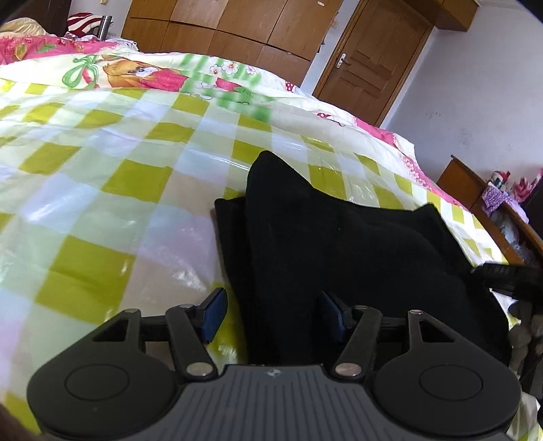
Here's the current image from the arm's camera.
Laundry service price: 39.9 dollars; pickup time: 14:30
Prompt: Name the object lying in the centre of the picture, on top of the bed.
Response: It is a piece of black cloth that looks like a folded garment.

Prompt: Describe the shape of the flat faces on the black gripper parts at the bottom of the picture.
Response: Round, like discs.

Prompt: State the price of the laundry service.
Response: The laundry service costs 39.9 dollars.

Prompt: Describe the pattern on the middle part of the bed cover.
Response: It has a checked pattern of yellow-green and white squares.

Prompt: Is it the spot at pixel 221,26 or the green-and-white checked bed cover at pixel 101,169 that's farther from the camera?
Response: The spot at pixel 221,26

